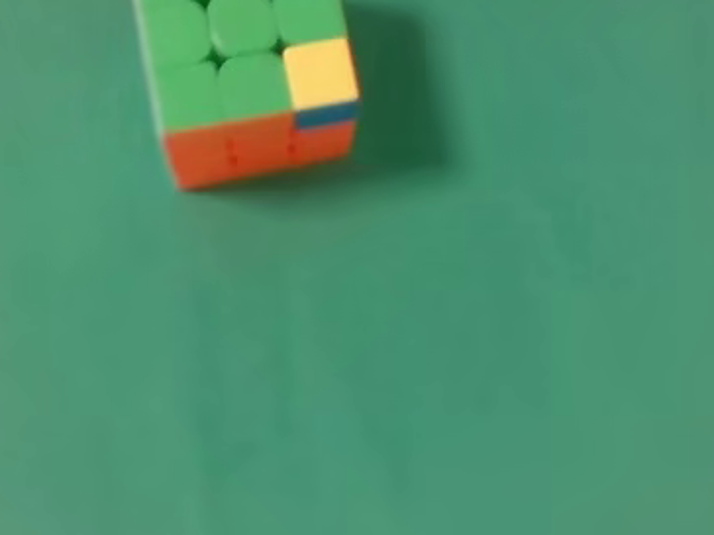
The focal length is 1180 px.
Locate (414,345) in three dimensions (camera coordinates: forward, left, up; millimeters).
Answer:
(364, -18, -24)

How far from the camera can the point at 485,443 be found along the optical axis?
0.358 m

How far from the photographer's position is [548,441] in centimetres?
36.0

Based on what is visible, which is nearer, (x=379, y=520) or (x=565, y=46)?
(x=379, y=520)

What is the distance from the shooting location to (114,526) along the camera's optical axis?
34.4 cm

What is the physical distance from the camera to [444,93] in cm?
38.4

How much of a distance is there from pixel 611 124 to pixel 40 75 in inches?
7.25

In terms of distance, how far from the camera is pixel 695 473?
362 millimetres

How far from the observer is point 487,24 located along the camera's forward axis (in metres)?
0.391

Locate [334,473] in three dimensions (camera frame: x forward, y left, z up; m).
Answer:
(0.353, 0.007, -0.061)

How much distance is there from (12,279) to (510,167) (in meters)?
0.160

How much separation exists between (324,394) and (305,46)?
10.5 cm

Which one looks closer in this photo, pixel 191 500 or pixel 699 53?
pixel 191 500

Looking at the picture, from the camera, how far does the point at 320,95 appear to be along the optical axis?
32.5 centimetres

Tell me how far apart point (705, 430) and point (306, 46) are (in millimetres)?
167

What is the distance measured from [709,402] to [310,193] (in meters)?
0.138

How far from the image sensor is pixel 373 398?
0.359 metres

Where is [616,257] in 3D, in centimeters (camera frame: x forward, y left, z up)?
(37.6, -8.1, 0.3)

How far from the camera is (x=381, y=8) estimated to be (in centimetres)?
39.0

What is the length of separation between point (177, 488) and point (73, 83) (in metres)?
0.133
